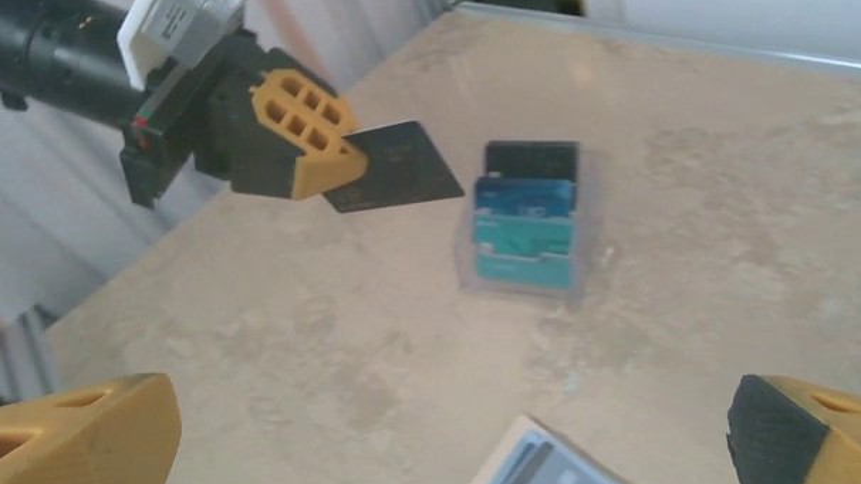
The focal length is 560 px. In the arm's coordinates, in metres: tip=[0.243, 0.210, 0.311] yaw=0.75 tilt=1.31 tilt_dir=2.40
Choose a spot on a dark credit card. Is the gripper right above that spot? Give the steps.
Dark credit card: pixel (401, 168)
Where the gripper would land: below the picture
Error right in the picture ≈ -0.053 m
Error up in the picture ≈ 0.172 m
Picture right, in the arm's axes = (cos(yaw), sin(yaw)) = (cos(0.75), sin(0.75)) = (0.732, 0.682)
Picture up, in the arm's axes = (-sin(yaw), cos(yaw)) = (-0.682, 0.732)
Move = error right × picture right + error up × picture up = -0.053 × (0.732, 0.682) + 0.172 × (-0.682, 0.732) = (-0.156, 0.090) m
Target = tip + move = (0.243, 0.210) + (-0.156, 0.090) = (0.087, 0.300) m
Distance to move = √((-0.156)² + 0.090²) = 0.180 m
Lined up (within 0.02 m)? 0.180 ≥ 0.02, so no
